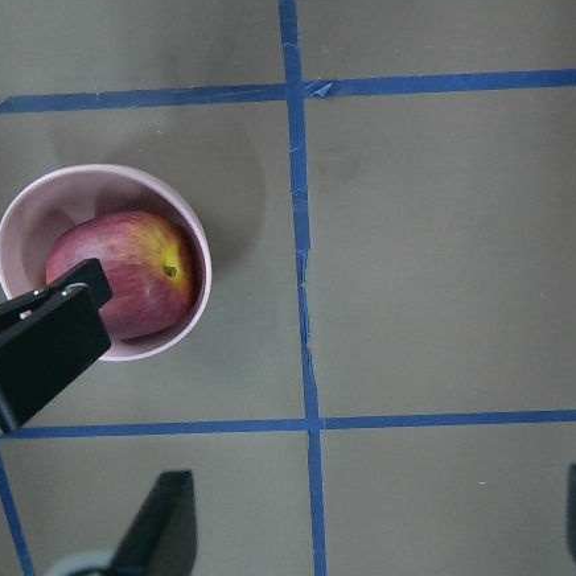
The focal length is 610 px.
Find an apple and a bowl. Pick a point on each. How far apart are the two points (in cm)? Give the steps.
Apple: pixel (142, 251), depth ≈ 34.5 cm
Bowl: pixel (69, 196), depth ≈ 36.6 cm
Difference in the image plane ≈ 6.0 cm
Depth difference = 36.6 − 34.5 = 2.1 cm
Total distance = √(difference in the image plane² + depth difference²) = √(6.0² + 2.1²) = 6.4 cm
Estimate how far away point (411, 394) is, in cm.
44.0
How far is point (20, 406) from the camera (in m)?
0.220
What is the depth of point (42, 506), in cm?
48.0
